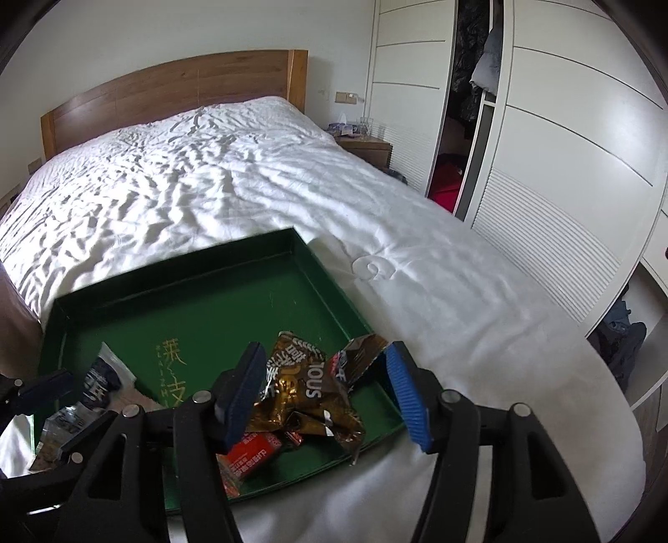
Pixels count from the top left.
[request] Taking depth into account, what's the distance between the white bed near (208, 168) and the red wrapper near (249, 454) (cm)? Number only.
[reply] 56.4
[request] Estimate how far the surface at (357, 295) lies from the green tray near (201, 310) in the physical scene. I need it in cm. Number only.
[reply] 14.5
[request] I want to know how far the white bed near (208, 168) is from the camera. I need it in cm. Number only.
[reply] 49.9
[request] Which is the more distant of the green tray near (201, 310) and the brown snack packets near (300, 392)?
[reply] green tray
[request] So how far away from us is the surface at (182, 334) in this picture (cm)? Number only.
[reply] 19.3
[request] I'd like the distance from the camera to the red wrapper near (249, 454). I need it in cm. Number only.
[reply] 11.9
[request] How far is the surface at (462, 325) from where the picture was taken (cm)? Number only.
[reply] 20.2
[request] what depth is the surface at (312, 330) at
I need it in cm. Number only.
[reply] 21.3
